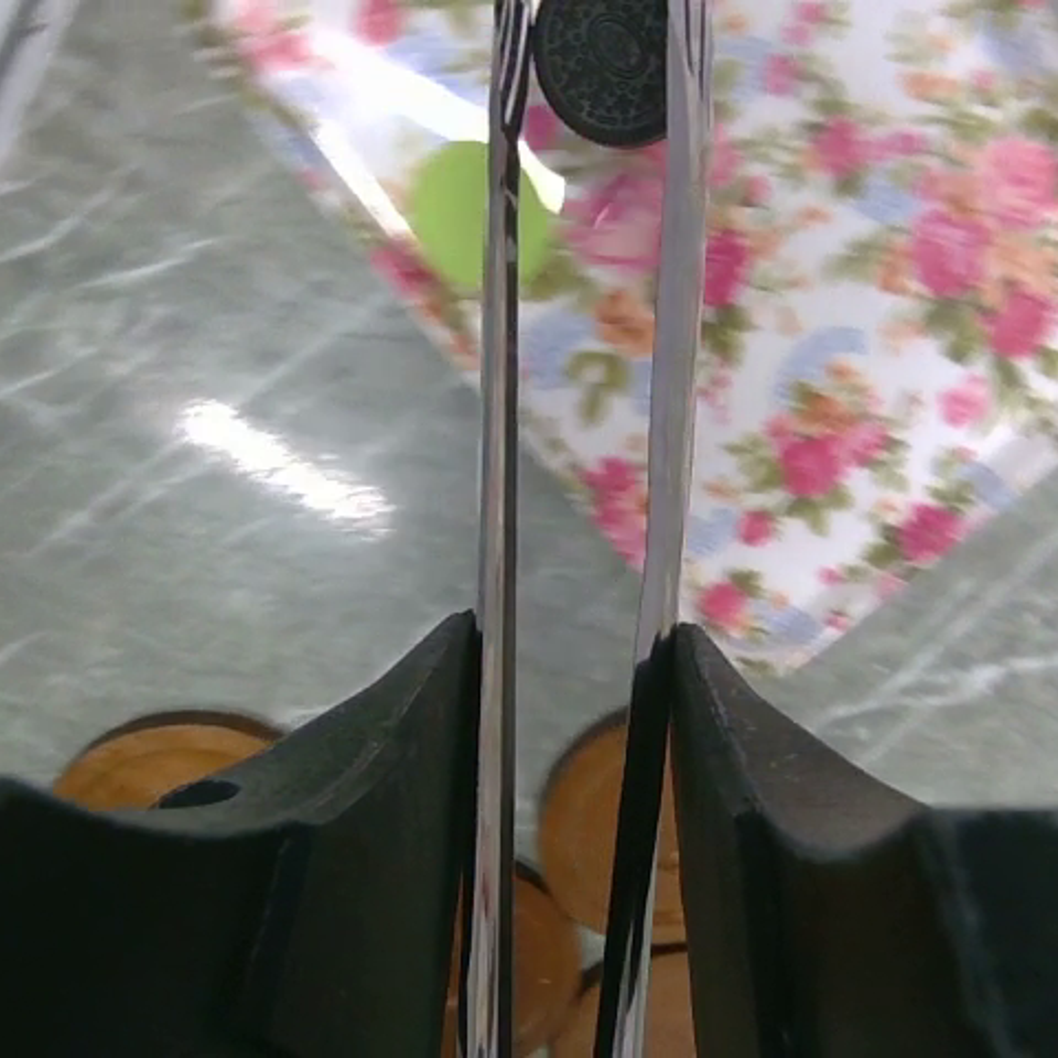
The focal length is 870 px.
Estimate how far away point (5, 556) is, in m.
0.282
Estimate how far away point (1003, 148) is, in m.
0.294
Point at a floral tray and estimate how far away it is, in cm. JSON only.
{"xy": [951, 287], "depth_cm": 30.5}
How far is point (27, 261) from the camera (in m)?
0.258
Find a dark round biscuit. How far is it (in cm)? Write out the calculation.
Pixel: (598, 67)
Opposite edges: (536, 74), (664, 74)
Size in pixels = 664 - 536 = 128 px
Real size ≈ 2.3 cm
Depth = focal length × real size / size in pixels = 870 × 2.3 / 128 = 15.6 cm
